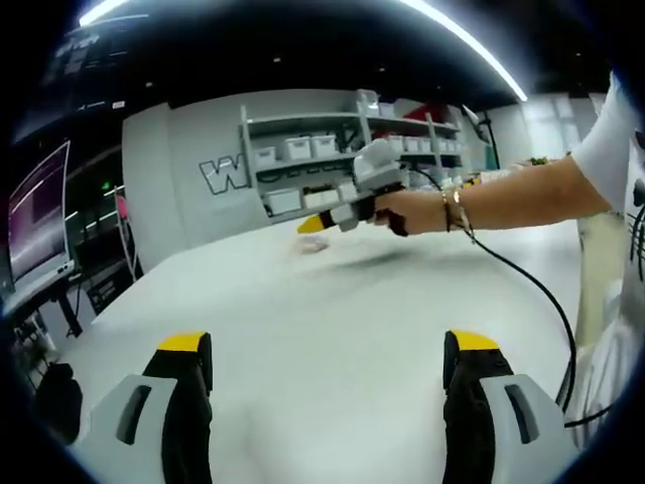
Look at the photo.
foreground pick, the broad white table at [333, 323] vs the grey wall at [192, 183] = broad white table
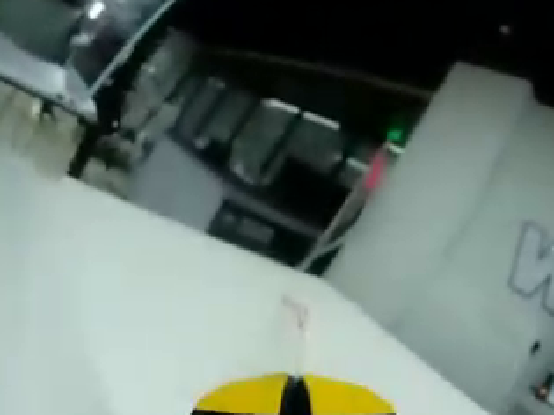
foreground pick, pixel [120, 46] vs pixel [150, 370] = pixel [150, 370]
